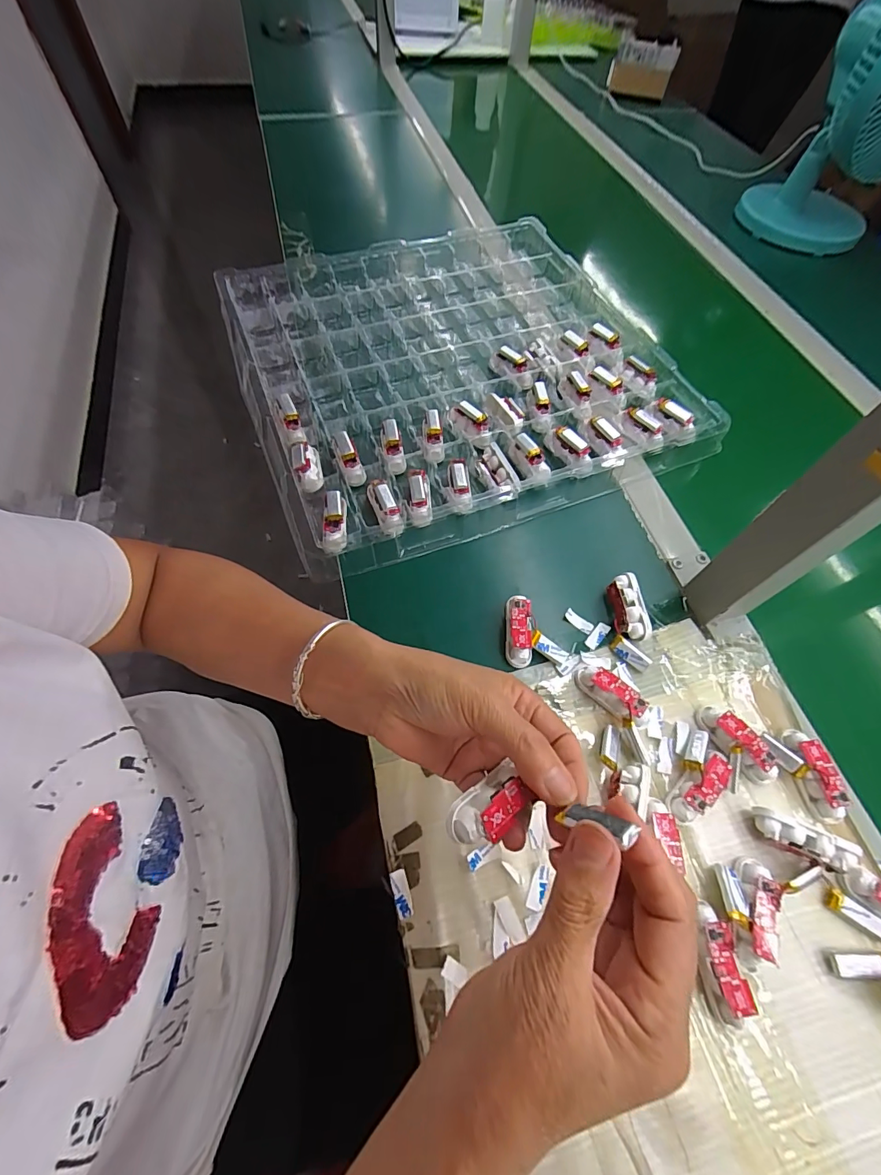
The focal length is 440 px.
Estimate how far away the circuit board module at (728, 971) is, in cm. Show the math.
Edge pixels: (699, 903), (740, 1021)
Physical span ~ 7.6 cm
Apparent span = sqrt((740 - 699)**2 + (1021 - 903)**2) = 125 px
Distance = focal length * physical span / apparent span = 440 * 7.6 / 125 = 26.8 cm
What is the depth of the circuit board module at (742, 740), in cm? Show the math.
Edge pixels: (703, 707), (775, 779)
Physical span ~ 7.6 cm
Apparent span = sqrt((775 - 703)**2 + (779 - 707)**2) = 102 px
Distance = focal length * physical span / apparent span = 440 * 7.6 / 102 = 32.8 cm
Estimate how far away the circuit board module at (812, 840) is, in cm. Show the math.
Edge pixels: (750, 818), (860, 865)
Physical span ~ 8.2 cm
Apparent span = sqrt((860 - 750)**2 + (865 - 818)**2) = 120 px
Distance = focal length * physical span / apparent span = 440 * 8.2 / 120 = 30.1 cm
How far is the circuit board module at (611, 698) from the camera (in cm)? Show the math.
Edge pixels: (578, 667), (642, 717)
Physical span ~ 6.3 cm
Apparent span = sqrt((642 - 578)**2 + (717 - 667)**2) = 81 px
Distance = focal length * physical span / apparent span = 440 * 6.3 / 81 = 34.2 cm
